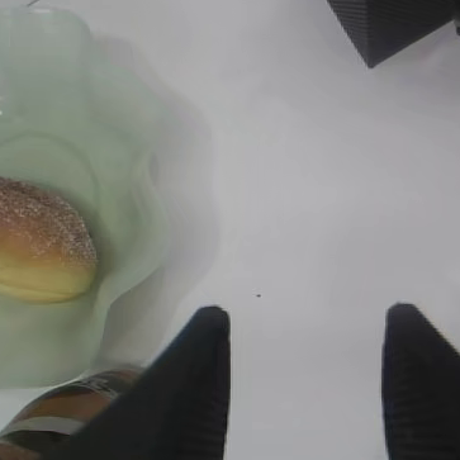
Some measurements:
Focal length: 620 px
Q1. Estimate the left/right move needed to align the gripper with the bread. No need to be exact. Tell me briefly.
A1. Close to 15 centimeters left.

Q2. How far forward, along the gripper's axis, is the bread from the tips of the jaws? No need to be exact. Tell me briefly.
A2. The bread is 19 centimeters ahead.

